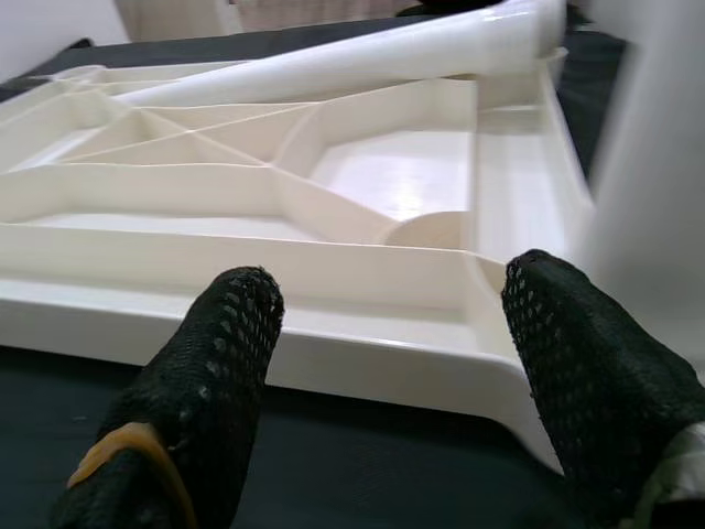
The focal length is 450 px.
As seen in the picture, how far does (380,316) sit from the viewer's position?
0.163 meters

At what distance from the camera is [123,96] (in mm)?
359

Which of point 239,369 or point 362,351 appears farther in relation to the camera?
point 362,351

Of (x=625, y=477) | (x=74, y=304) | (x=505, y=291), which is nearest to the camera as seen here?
(x=625, y=477)

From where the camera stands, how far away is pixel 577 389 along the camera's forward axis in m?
0.068

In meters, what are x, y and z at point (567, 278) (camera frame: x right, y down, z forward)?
(0.039, 0.003, 0.079)

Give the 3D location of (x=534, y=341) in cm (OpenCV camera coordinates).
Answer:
(3.5, 1.5, 8.3)

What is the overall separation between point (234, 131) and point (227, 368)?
22.1cm

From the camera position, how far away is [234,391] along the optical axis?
68 mm

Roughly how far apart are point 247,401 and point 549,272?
0.192 ft

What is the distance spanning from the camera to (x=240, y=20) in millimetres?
933

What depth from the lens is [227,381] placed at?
66mm

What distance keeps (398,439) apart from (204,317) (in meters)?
0.095

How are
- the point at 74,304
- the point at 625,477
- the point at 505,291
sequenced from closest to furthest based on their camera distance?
the point at 625,477 < the point at 505,291 < the point at 74,304

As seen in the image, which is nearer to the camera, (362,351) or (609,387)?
(609,387)

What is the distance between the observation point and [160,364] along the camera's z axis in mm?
63

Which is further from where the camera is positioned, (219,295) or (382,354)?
(382,354)

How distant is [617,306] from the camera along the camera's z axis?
7.1cm

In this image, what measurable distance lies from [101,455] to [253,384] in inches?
1.07

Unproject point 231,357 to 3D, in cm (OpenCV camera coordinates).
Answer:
(-1.9, 1.5, 7.0)

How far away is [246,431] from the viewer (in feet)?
0.234

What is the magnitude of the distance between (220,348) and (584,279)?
0.207 feet
